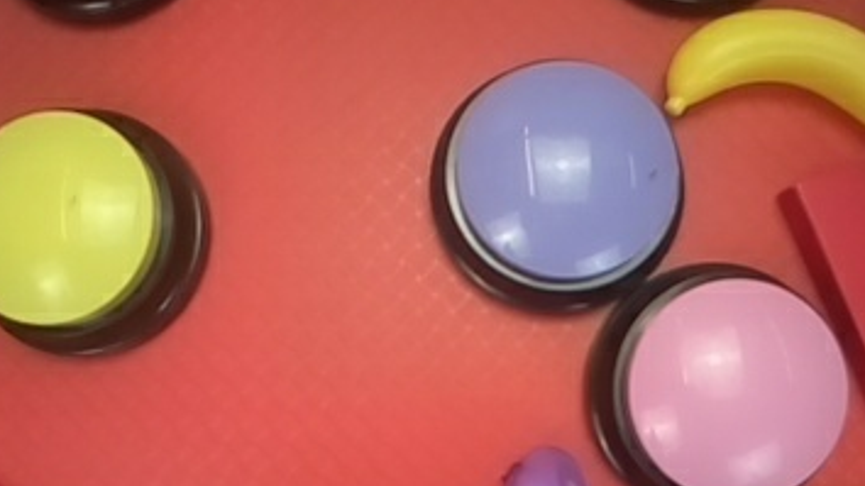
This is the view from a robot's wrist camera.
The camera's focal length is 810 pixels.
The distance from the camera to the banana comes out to 270 mm.
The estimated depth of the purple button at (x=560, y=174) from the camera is 254 mm.
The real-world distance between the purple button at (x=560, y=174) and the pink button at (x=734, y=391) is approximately 88 mm.
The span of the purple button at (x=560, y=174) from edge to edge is 78 mm.
